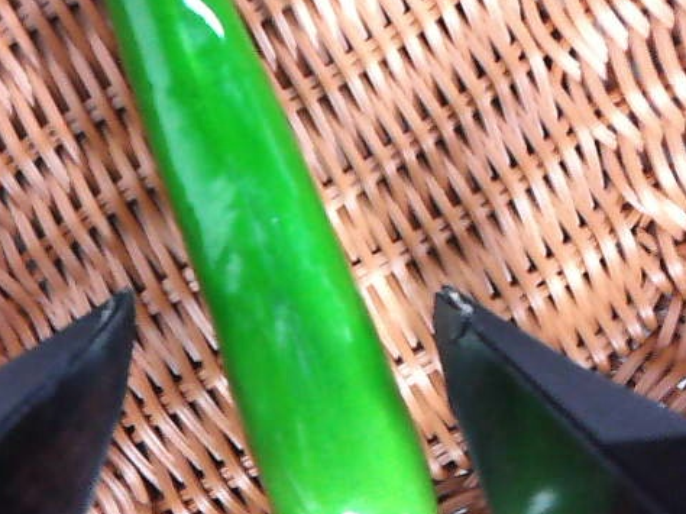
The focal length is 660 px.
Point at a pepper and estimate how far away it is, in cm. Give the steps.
Pixel: (335, 443)
Edge pixels: (172, 205), (300, 155)
Size in pixels = sqrt((300 - 172)^2 + (205 - 155)^2) = 137 px
True size: about 2.7 cm
Depth = focal length * true size / size in pixels = 660 * 2.7 / 137 = 13.0 cm
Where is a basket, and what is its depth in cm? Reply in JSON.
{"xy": [501, 57], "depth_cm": 15.7}
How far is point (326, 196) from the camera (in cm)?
15.9
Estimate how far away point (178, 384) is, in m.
0.163
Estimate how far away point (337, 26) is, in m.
0.157
